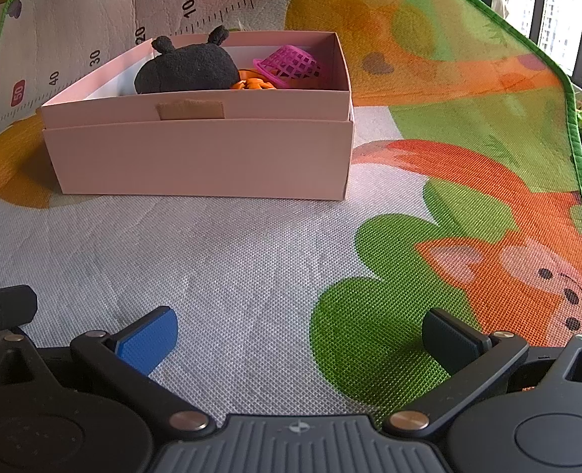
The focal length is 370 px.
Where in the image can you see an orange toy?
(254, 83)

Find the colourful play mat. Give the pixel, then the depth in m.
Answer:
(274, 245), 0.193 m

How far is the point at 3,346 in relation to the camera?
66 mm

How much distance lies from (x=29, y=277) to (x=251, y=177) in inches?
5.62

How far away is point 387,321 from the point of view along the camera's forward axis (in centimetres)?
15.5

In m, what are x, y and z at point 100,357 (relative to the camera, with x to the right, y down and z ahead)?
(-0.043, 0.028, 0.074)

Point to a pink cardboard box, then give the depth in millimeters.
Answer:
[204,160], 206 millimeters

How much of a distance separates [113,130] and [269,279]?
12.7 centimetres

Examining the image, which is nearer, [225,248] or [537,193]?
[225,248]

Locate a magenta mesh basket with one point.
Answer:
(292,64)

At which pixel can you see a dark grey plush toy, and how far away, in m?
(189,69), 0.260 m

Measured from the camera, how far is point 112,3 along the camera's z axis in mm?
496

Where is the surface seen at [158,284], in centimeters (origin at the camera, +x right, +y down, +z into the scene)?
(-6.4, 2.3, 17.2)

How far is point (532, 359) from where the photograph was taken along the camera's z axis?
0.248ft

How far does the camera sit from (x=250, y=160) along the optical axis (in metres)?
0.205

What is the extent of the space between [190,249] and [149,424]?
0.139 m

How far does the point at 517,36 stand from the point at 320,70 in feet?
0.857

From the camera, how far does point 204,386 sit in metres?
0.133

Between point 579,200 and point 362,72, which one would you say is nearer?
point 579,200

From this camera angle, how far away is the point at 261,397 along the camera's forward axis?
0.130 metres

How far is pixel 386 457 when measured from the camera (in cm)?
4.6
